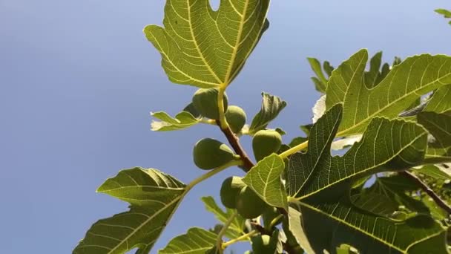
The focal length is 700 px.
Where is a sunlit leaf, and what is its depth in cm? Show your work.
Location: (268, 180)
Endpoints: (262, 160), (276, 206)
Size in the image = sqrt((276 - 262)**2 + (206 - 160)**2) = 48 px
Physical size ~ 4.4 cm
Depth = focal length * physical size / size in the image = 700 * 4.4 / 48 = 64.2 cm
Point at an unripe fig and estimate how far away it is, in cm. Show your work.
Location: (211, 154)
Endpoints: (193, 153), (234, 154)
Size in the image = sqrt((234 - 193)**2 + (154 - 153)**2) = 41 px
Physical size ~ 4.4 cm
Depth = focal length * physical size / size in the image = 700 * 4.4 / 41 = 75.1 cm
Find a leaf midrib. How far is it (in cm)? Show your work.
Location: (362, 171)
Endpoints: (297, 199), (426, 134)
Size in the image = sqrt((426 - 297)**2 + (199 - 134)**2) = 144 px
Physical size ~ 12.7 cm
Depth = focal length * physical size / size in the image = 700 * 12.7 / 144 = 61.7 cm
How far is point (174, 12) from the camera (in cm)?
69.8
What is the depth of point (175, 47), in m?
0.730
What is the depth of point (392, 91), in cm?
73.1
